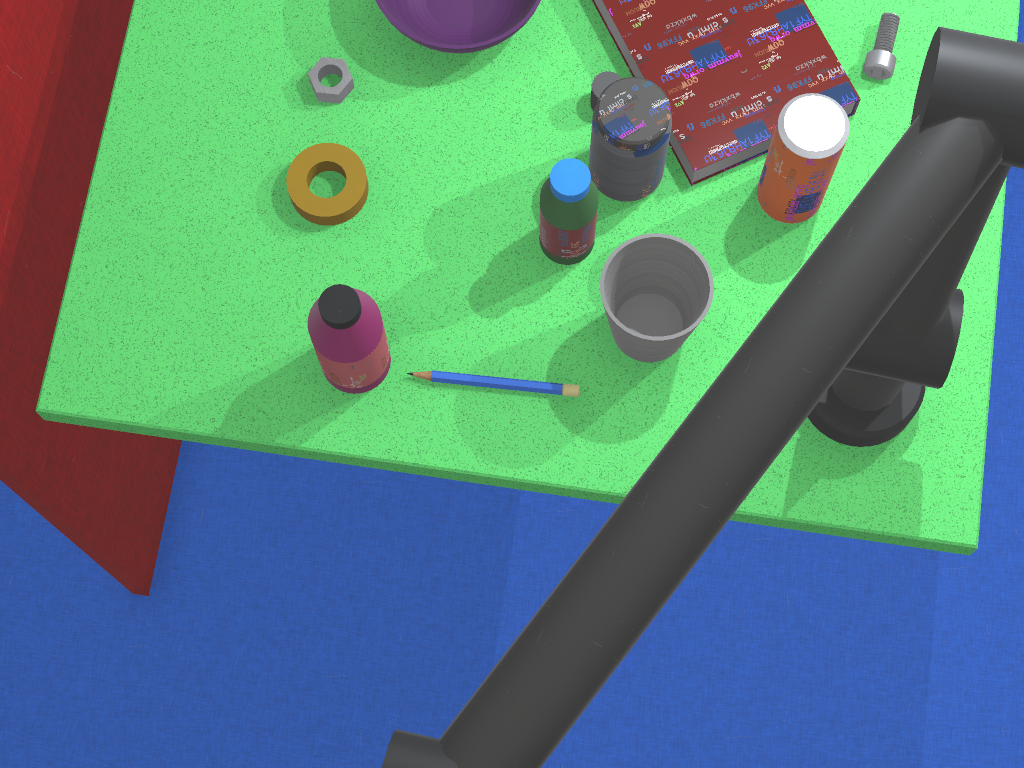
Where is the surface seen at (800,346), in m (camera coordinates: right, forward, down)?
(0.162, 1.006, -0.021)

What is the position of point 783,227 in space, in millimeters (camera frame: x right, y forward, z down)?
(218, 1436, -126)

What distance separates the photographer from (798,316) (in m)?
1.011

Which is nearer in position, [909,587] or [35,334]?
[35,334]

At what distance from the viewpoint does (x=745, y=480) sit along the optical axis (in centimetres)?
100.5

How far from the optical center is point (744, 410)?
3.285 feet

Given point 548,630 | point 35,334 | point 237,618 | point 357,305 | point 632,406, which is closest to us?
point 548,630

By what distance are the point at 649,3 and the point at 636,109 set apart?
15.9 centimetres

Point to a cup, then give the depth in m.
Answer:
[655, 294], 1.416 m

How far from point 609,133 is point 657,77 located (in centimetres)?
12.7

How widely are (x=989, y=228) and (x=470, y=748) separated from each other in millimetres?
692

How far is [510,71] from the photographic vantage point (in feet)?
4.851

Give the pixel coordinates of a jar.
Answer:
(629, 139)

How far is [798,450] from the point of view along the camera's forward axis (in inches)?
54.40

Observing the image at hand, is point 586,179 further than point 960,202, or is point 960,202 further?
point 586,179

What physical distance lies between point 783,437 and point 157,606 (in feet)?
4.338

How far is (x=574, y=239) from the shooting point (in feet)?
4.517

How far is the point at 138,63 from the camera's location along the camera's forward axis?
4.868 feet

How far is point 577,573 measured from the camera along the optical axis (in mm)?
1000
